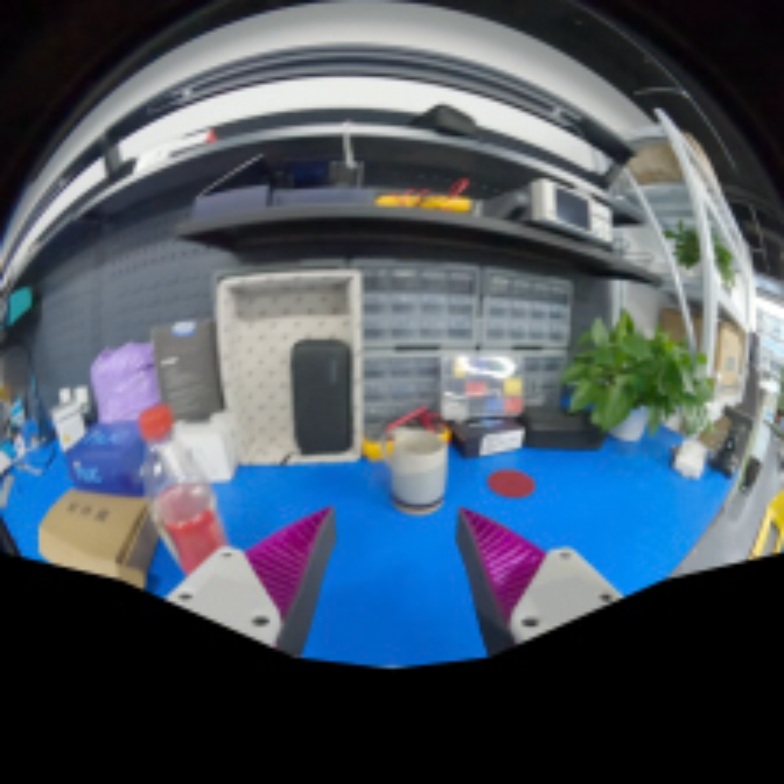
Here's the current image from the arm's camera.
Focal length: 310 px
If a vertical line swept across the image from right to left, which would it hit last: the white cup or the potted plant?
=> the white cup
Coming at the white cup from the side opposite the potted plant: is that the left or right in the camera image?
=> left
